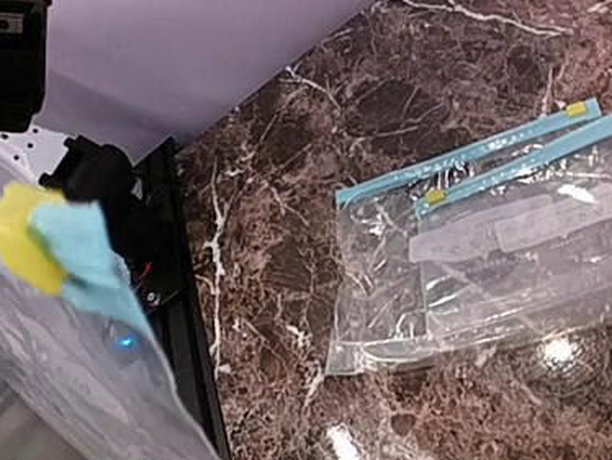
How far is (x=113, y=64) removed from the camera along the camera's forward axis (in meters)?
0.665

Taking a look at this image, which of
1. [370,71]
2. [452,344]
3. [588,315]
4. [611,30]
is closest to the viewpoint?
[588,315]

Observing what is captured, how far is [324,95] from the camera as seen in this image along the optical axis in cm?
60.6

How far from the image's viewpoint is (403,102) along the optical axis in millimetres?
520

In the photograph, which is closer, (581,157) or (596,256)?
(596,256)

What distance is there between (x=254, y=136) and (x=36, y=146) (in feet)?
0.809

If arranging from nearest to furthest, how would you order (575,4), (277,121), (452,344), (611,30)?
(452,344), (611,30), (575,4), (277,121)

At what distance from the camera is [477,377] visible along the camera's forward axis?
0.325 m

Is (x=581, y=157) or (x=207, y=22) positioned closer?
(x=581, y=157)

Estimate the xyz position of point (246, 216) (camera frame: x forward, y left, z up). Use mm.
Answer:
(556, 59, 13)

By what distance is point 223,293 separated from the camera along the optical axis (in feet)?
1.655

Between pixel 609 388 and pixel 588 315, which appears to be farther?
pixel 588 315

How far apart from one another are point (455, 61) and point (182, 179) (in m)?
0.353

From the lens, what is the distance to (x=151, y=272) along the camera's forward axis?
571mm

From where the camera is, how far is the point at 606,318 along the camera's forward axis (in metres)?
0.294

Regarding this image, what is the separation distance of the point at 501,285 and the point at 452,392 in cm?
7.5

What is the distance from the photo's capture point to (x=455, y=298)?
0.358 meters

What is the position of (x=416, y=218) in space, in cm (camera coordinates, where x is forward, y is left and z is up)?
(42.0, -8.4, 0.9)

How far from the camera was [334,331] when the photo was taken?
399 mm

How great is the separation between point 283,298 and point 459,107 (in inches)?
8.83

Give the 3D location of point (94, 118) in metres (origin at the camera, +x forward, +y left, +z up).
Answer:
(0.696, 0.279, 0.147)

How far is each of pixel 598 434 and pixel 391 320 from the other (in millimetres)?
158

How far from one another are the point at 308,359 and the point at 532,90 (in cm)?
28.3
